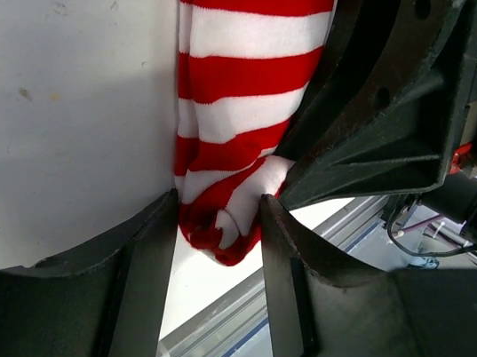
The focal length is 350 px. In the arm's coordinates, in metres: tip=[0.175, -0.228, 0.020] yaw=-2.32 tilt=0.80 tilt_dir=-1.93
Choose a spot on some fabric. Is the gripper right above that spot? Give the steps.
Fabric: at (257, 0)
Where the gripper would land: (217, 199)
Gap right in the picture ≈ 0.022 m
Gap up in the picture ≈ 0.076 m
Picture right, in the arm's axes = (cos(yaw), sin(yaw)) = (cos(-2.32), sin(-2.32)) = (-0.681, -0.732)
Picture up, in the arm's axes = (-sin(yaw), cos(yaw)) = (0.732, -0.681)
Move = gap right * picture right + gap up * picture up = 0.022 * (-0.681, -0.732) + 0.076 * (0.732, -0.681) = (0.041, -0.068) m
Goal = tip + move = (0.175, -0.228) + (0.041, -0.068) = (0.216, -0.296) m
Distance to move = sqrt(0.041^2 + (-0.068)^2) = 0.079 m
Lined up (within 0.02 m)? 0.079 >= 0.02, so no
